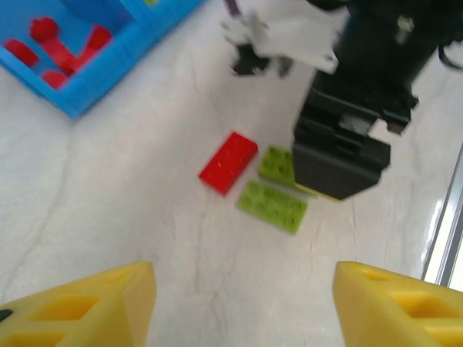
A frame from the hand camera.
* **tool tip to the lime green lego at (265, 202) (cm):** 20.4
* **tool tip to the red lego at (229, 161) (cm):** 21.9
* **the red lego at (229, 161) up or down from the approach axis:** down
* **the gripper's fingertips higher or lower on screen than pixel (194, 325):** higher
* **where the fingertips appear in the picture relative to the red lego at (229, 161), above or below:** below
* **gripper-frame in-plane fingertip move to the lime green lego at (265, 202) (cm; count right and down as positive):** (2.3, 9.2)
